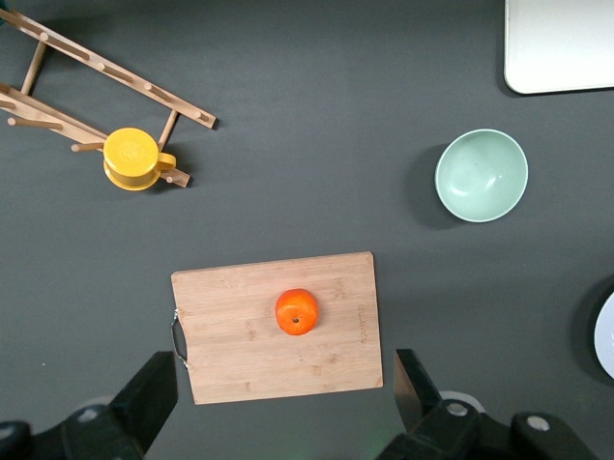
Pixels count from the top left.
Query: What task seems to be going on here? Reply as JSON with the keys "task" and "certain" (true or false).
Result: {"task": "handling kitchen items on a tabletop, with no item held yet", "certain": false}
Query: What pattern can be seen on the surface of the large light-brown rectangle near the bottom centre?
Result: It has a natural wood-like grain with thin streaks and small darker marks.
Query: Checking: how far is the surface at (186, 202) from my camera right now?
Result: 61.1 centimetres
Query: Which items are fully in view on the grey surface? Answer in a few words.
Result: Yellow mug, green bowl, cutting board, orange round fruit
